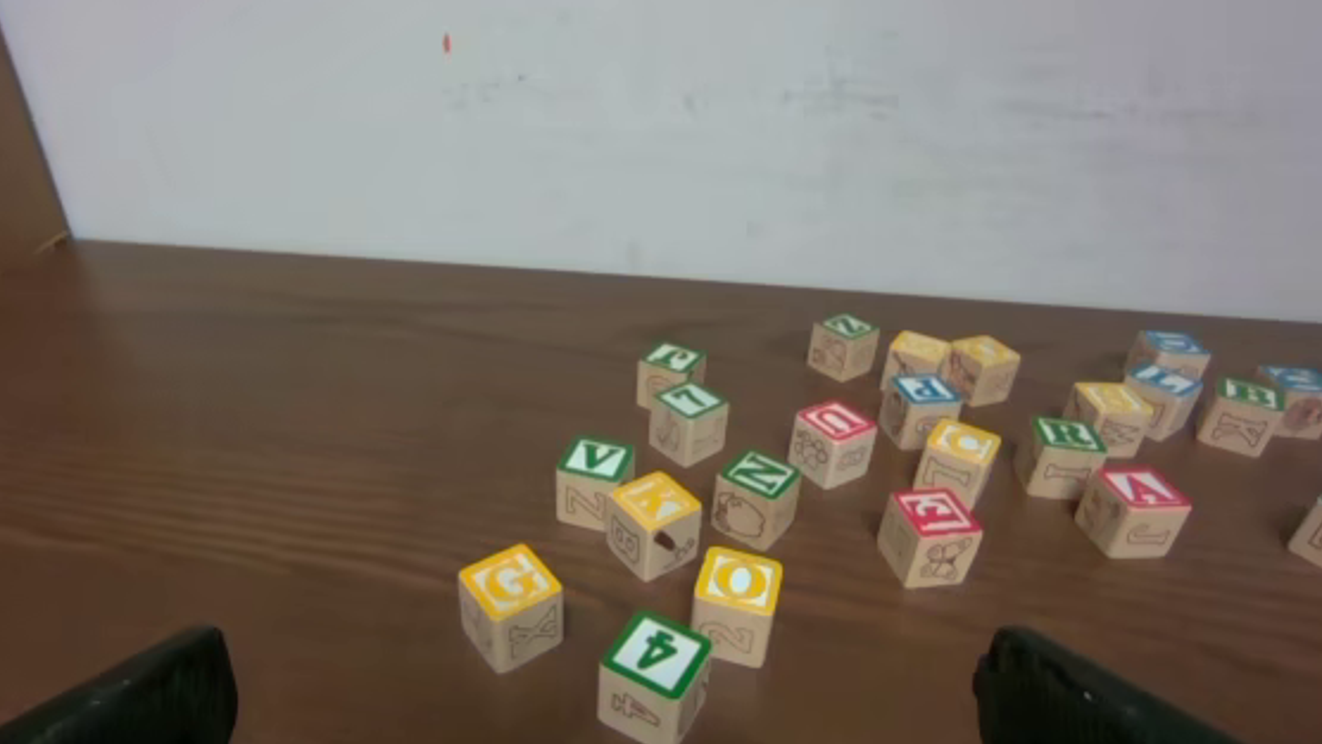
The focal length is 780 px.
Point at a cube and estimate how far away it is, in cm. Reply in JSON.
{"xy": [930, 528], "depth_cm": 32.0}
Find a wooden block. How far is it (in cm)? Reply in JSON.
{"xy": [740, 578], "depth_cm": 29.4}
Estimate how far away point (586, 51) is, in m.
0.540
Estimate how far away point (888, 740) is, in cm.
27.1
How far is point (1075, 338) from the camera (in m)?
0.539
